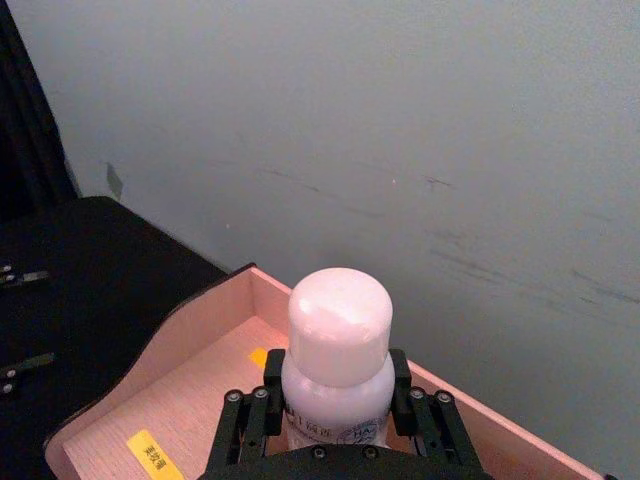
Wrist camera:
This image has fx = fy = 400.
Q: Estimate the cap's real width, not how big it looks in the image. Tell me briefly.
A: Around 31 mm, I'd say.
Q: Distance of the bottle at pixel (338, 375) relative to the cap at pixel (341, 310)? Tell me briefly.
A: approx 22 mm
